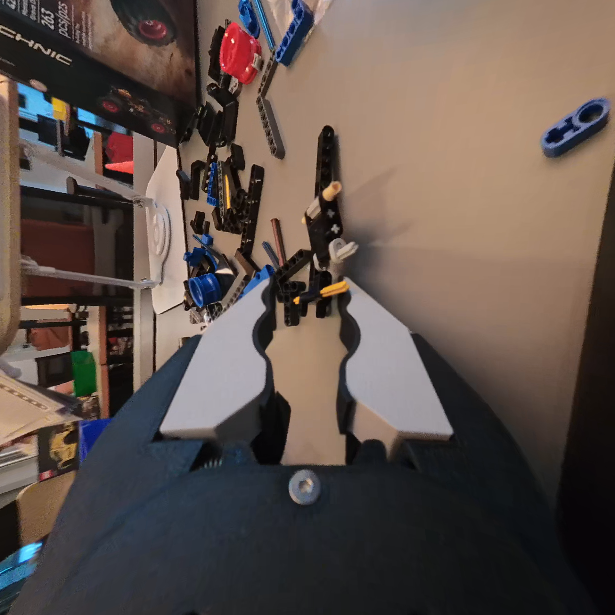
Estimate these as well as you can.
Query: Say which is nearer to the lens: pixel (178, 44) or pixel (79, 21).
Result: Pixel (79, 21).
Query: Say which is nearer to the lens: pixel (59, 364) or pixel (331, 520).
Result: Pixel (331, 520).
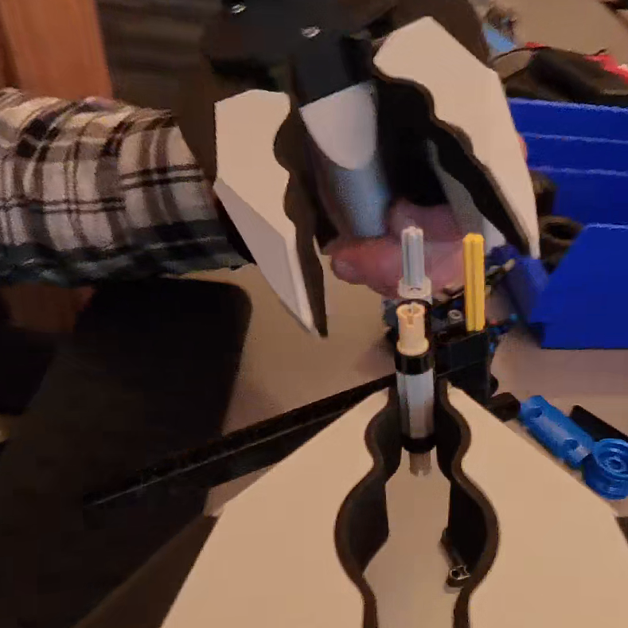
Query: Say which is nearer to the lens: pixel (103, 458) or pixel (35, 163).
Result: Pixel (103, 458).
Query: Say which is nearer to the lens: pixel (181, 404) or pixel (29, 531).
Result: Pixel (29, 531).
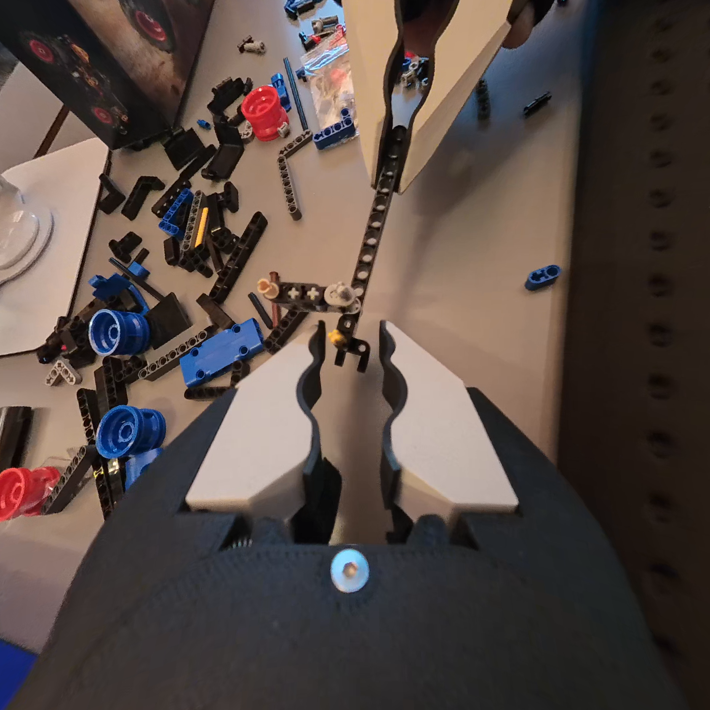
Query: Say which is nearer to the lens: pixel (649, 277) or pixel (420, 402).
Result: Pixel (420, 402).
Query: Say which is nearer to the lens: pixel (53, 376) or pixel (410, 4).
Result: Pixel (410, 4).
